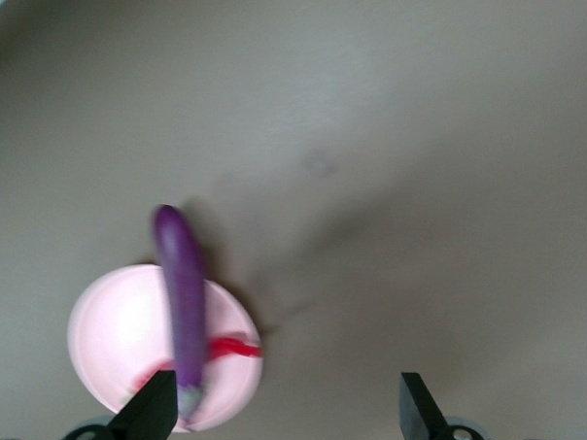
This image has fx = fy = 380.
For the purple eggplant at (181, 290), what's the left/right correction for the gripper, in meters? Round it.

0.11 m to the left

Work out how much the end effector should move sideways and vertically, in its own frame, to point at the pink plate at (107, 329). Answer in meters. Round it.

0.22 m to the left and 0.06 m down

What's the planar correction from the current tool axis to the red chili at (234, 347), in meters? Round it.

0.07 m to the left and 0.07 m down

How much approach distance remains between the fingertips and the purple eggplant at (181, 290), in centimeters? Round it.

18 cm

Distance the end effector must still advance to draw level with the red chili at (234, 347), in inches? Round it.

9 in

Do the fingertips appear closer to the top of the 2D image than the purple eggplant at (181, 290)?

no

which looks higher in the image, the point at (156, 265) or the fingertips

the point at (156, 265)

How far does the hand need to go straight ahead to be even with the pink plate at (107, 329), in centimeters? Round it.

24 cm

